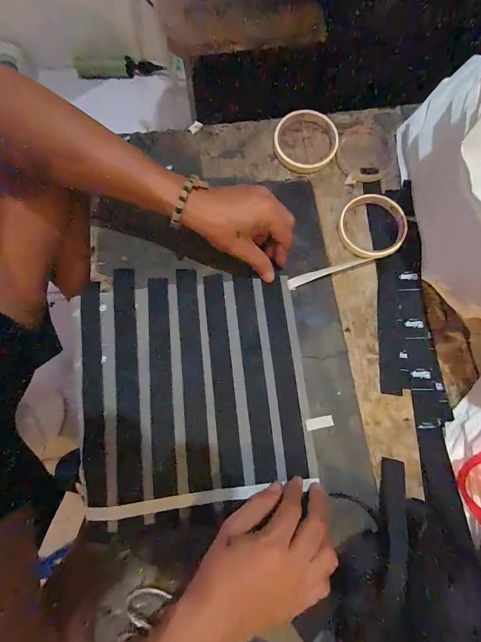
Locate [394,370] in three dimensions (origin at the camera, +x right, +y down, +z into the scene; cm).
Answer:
(18.9, 6.1, 36.7)

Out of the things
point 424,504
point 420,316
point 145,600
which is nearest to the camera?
point 145,600

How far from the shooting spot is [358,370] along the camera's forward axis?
0.371 metres

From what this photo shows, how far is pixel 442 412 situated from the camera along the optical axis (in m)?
0.349

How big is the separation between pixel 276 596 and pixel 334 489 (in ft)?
0.379

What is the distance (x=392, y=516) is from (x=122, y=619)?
0.289 metres

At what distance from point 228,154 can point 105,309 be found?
10.89 inches

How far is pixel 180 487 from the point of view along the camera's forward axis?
0.320m

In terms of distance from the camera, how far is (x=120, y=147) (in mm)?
303

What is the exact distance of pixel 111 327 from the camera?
1.170 feet

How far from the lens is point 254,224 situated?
32.2cm

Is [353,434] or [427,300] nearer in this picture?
[353,434]

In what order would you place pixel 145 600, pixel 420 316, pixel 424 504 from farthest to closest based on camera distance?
pixel 420 316 → pixel 424 504 → pixel 145 600

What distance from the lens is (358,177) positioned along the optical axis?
1.359 feet

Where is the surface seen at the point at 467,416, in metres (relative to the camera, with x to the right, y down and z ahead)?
(0.259, 0.109, 0.341)

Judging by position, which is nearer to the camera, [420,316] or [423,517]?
[423,517]

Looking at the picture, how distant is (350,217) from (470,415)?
0.280 m

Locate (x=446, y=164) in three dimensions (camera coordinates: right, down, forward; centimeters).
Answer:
(26.7, -20.2, 38.6)

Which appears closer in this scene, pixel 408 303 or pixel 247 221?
pixel 247 221

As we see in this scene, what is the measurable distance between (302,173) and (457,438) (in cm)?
38.1

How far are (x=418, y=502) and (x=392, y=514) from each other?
0.031 metres

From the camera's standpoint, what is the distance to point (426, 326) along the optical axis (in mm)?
373

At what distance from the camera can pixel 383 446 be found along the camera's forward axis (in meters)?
0.344
